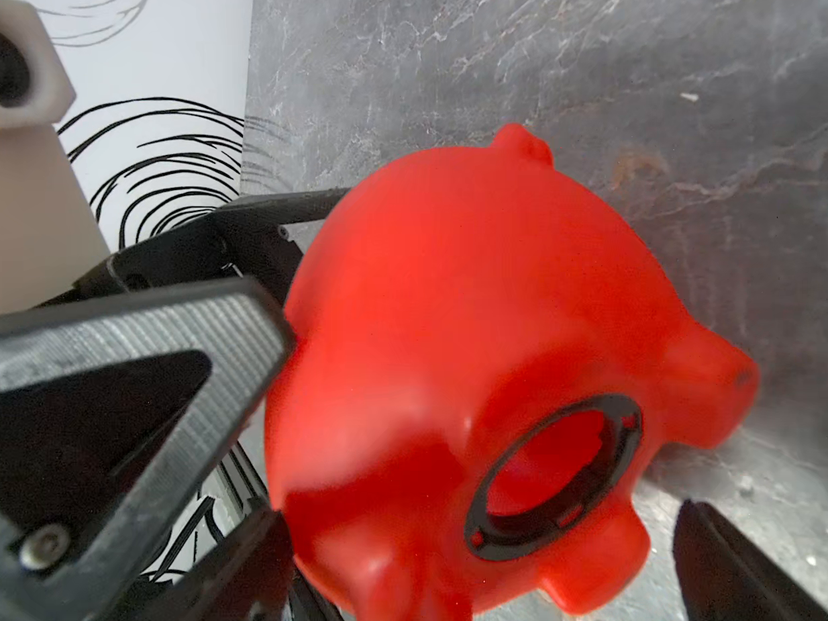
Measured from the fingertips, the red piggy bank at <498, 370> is 40 millimetres away.
